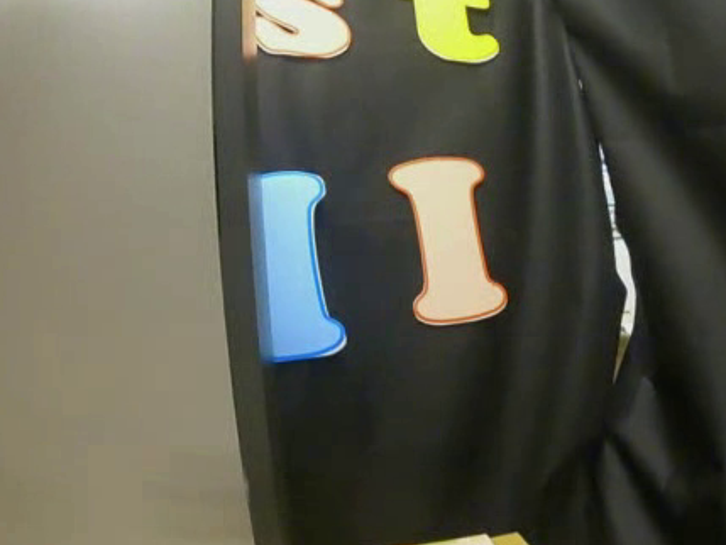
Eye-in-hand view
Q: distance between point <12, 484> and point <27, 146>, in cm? ~20.9 cm
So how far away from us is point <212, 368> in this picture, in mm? ~266 mm
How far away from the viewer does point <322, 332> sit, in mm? ~791 mm
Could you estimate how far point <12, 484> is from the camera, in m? ~0.234 m
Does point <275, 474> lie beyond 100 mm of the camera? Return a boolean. True
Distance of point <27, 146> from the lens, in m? ~0.225 m
